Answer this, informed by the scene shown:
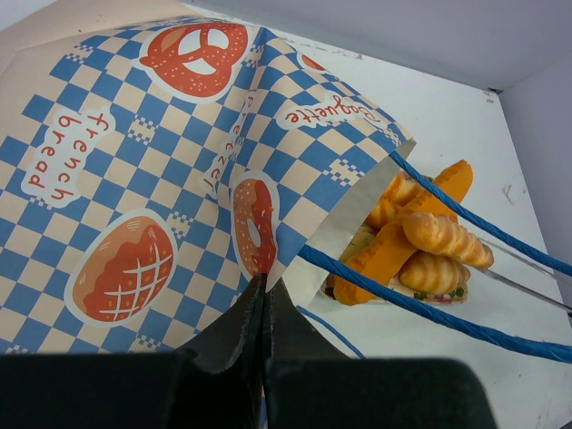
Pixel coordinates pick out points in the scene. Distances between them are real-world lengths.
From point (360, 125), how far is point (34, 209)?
15.9 centimetres

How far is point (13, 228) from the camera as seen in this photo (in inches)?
6.58

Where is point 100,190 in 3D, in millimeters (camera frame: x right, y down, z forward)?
(-93, -12, 179)

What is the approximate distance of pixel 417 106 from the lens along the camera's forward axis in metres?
0.669

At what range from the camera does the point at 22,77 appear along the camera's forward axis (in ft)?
0.592

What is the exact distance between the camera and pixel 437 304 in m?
0.545

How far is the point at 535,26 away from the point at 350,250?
605mm

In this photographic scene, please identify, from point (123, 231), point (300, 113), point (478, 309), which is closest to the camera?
point (300, 113)

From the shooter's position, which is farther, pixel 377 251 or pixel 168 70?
pixel 377 251

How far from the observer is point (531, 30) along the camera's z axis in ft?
2.190

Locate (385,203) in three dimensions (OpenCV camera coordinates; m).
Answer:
(0.137, -0.015, 0.486)

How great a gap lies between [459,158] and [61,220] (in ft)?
2.285

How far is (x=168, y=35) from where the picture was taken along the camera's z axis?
19.2 cm

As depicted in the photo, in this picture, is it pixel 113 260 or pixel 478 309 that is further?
pixel 478 309

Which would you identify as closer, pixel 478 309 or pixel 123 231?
pixel 123 231

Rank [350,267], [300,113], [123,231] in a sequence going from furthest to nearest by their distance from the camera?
[350,267]
[123,231]
[300,113]

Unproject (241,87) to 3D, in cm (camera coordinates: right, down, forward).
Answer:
(-2.4, -6.8, 19.0)

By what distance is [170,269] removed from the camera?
18.1 centimetres

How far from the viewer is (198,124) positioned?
7.43 inches

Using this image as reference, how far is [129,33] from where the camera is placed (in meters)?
0.195

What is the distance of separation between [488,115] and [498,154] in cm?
9.7

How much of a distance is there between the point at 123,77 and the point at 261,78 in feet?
0.237
